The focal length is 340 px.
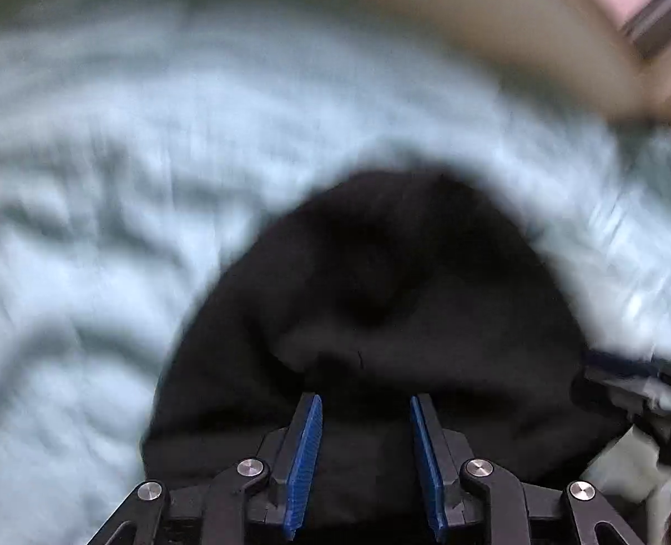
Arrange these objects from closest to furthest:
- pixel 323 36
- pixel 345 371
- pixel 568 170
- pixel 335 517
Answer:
pixel 335 517, pixel 345 371, pixel 323 36, pixel 568 170

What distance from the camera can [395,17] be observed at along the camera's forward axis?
0.335 m

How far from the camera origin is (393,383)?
145mm

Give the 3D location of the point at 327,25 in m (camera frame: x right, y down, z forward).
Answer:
(-0.015, -0.236, 0.263)

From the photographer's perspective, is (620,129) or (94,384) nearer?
(94,384)

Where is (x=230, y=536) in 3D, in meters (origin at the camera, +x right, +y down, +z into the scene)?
(-0.023, 0.052, 0.052)

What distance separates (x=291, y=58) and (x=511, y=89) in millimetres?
331

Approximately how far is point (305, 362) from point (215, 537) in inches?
3.87

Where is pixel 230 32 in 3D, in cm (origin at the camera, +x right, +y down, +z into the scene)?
(-8.5, -18.7, 20.8)

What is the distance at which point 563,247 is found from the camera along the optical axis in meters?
0.297

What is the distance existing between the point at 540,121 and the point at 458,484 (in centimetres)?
47.6

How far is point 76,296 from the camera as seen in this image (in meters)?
0.127

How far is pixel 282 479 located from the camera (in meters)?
0.072

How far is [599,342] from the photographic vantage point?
0.262 meters

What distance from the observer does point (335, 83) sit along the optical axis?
229 mm

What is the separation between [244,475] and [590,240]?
429 mm

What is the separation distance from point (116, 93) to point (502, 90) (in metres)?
0.430

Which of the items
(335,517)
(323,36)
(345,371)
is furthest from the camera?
(323,36)

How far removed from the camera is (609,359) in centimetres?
15.6

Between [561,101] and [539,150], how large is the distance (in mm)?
168

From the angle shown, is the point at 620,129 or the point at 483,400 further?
the point at 620,129

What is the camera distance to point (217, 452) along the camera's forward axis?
119mm
